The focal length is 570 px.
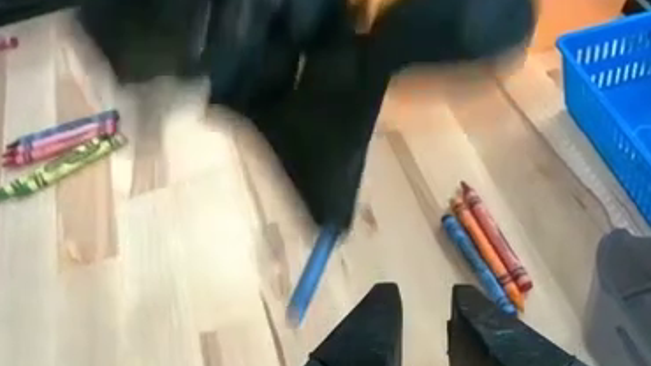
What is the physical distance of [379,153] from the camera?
42.7cm

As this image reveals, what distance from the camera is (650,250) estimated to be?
294 millimetres

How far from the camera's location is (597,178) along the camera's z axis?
380 millimetres

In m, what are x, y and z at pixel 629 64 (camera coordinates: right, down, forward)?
(0.229, -0.090, 0.416)

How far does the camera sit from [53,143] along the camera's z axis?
0.482 meters

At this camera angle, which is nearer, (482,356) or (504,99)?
(482,356)

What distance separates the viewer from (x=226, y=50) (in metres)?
0.177

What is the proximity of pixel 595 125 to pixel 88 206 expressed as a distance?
369mm

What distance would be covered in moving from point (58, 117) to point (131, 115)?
0.065m

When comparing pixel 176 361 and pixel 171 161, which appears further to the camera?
pixel 171 161

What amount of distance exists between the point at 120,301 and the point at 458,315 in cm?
33.5

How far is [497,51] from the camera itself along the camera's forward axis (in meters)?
0.177

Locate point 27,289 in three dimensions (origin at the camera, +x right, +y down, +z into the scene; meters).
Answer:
(-0.200, 0.073, 0.402)

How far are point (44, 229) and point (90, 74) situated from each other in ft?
0.558

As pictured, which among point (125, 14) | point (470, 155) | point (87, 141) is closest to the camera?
point (125, 14)

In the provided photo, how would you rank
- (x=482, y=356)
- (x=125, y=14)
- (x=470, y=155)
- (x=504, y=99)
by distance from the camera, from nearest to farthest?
(x=482, y=356), (x=125, y=14), (x=470, y=155), (x=504, y=99)

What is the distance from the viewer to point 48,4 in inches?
24.10

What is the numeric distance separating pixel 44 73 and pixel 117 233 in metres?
0.218

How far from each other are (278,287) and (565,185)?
0.206 m

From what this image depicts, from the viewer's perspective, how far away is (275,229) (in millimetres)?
399

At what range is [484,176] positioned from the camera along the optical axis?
0.398m

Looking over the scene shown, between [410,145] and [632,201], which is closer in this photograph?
[632,201]

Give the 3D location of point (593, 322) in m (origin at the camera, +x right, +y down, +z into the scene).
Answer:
(0.145, 0.075, 0.291)
